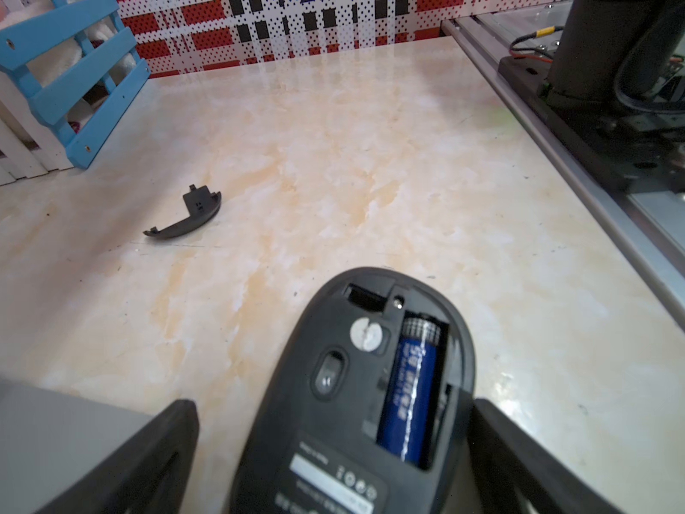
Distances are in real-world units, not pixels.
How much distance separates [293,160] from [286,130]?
5.2cm

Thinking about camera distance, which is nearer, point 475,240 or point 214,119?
point 475,240

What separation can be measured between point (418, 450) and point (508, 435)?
23 mm

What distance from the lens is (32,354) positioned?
0.14 meters

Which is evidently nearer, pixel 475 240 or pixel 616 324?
pixel 616 324

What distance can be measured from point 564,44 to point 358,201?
0.17m

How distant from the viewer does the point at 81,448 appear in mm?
99

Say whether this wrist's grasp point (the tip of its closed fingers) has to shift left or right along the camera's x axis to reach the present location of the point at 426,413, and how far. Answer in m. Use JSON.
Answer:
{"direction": "right", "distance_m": 0.029}

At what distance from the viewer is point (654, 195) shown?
16.4 centimetres

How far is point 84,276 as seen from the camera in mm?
169

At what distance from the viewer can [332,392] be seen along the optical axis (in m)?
0.09

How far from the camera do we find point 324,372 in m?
0.09

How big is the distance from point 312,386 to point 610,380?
10.7 cm

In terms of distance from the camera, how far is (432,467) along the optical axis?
77mm

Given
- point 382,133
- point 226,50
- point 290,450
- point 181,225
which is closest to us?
point 290,450

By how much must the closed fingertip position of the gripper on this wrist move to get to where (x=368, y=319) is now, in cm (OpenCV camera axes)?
(1.4, -3.0, 0.1)

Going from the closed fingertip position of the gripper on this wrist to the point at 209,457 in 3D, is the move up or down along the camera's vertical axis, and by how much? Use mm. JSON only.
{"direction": "down", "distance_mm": 18}

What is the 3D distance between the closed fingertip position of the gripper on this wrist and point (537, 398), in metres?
0.07

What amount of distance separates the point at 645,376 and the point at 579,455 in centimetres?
4.0

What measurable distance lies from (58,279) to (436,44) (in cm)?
45.1

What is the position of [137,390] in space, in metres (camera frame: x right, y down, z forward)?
(-0.089, 0.054, 0.120)

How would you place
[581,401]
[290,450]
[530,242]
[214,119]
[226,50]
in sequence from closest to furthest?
[290,450] → [581,401] → [530,242] → [214,119] → [226,50]

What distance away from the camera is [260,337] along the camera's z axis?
13.2cm

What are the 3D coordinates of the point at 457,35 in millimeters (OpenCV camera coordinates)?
(150, -273, 387)

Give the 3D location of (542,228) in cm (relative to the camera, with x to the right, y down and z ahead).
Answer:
(10.4, -1.4, 15.8)

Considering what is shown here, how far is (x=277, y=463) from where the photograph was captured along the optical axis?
74mm

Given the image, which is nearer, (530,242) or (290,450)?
(290,450)
